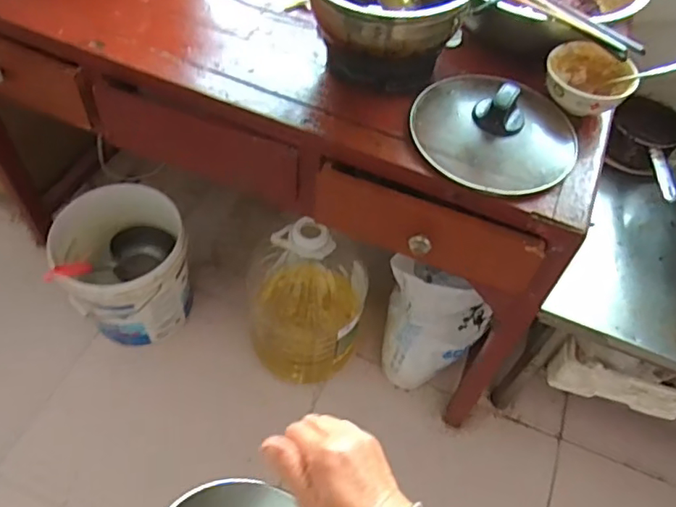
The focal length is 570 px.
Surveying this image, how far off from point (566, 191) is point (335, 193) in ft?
1.102

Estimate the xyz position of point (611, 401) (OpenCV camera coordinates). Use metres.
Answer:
(0.697, 0.377, 1.455)

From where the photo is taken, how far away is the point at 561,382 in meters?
1.460

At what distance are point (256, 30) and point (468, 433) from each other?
109.9 centimetres

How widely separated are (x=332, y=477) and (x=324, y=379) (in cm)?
107.0

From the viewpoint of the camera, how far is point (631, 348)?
1.403m

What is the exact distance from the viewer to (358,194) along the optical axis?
0.864 m

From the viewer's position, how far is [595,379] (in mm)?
1449

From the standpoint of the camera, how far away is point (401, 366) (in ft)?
4.646

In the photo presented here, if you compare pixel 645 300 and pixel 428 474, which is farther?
pixel 428 474

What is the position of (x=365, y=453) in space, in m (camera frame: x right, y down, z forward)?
(0.022, 0.156, 0.451)

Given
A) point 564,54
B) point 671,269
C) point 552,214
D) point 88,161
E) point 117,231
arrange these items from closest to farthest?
point 552,214, point 564,54, point 671,269, point 117,231, point 88,161

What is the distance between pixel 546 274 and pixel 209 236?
1.184m

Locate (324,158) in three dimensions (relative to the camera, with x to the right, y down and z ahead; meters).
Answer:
(-0.019, -0.143, 0.848)

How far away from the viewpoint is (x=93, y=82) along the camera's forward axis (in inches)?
35.86

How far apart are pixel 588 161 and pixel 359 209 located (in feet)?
1.143

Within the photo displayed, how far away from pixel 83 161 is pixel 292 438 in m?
1.446

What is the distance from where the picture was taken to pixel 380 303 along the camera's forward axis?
1.441 m

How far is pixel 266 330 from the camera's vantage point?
1.368 metres

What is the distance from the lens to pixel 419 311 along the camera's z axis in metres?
1.163

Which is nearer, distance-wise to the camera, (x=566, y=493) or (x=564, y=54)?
(x=564, y=54)

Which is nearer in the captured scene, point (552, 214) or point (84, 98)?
point (552, 214)

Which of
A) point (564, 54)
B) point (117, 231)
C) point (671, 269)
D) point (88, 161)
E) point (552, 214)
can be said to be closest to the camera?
point (552, 214)
